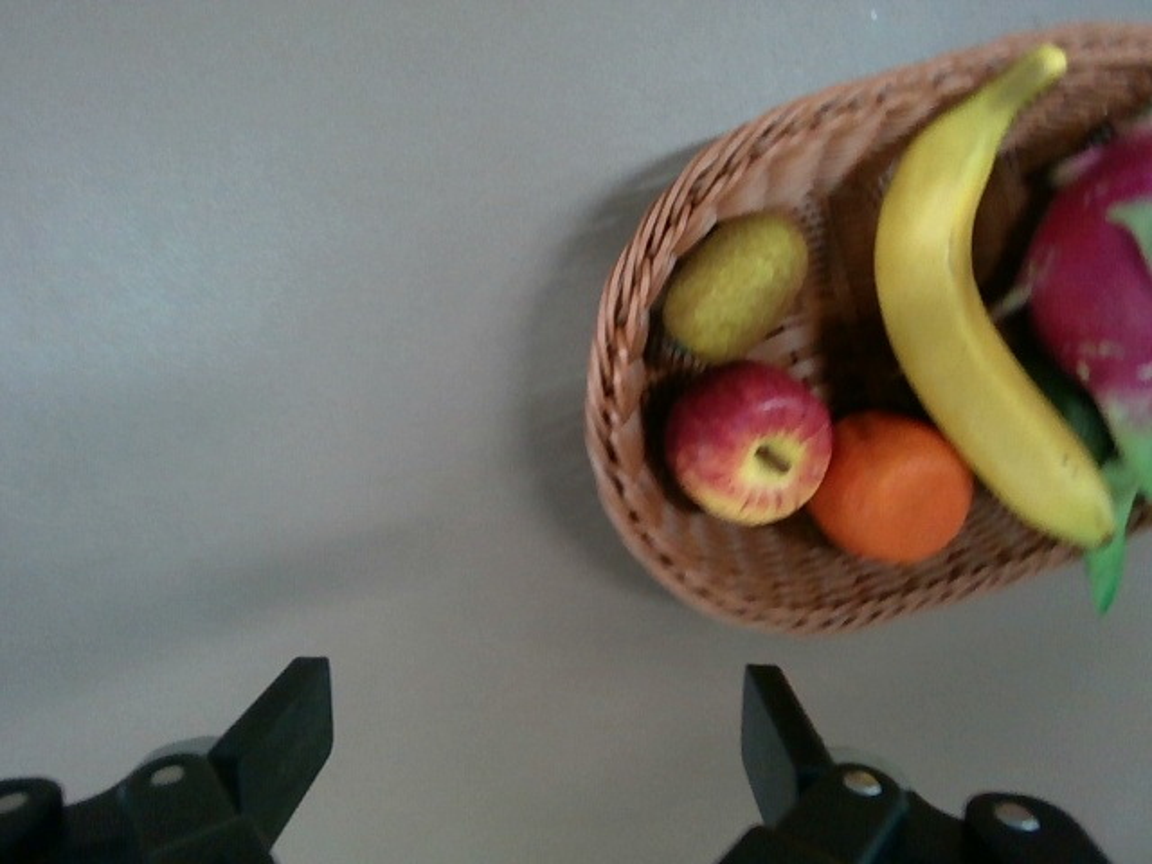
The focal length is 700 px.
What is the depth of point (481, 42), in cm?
30.2
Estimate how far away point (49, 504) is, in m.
0.33
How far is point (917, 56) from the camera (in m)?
0.33
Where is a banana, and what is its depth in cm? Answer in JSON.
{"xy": [965, 377], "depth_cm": 29.2}
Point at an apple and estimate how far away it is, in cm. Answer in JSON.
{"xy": [749, 431], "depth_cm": 28.8}
